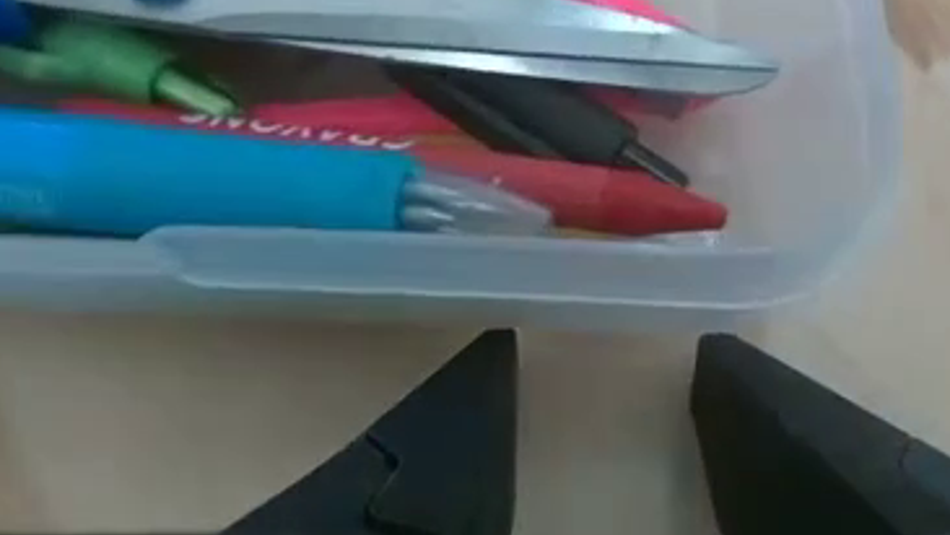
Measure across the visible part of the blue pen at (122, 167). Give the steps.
Actual size ≈ 1.2 cm
Endpoints: (115, 235), (128, 126)
Apparent size = √((128 - 115)² + (235 - 126)²) = 110 px
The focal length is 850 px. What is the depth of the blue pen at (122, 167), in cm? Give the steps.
Depth = focal length × actual size / apparent size = 850 × 1.2 / 110 = 9.3 cm
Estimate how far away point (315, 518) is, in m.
0.060
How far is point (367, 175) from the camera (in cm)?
8.9
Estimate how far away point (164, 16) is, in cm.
9.5
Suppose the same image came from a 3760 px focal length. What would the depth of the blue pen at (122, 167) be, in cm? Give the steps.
Depth = focal length × actual size / apparent size = 3760 × 1.2 / 110 = 41.0 cm
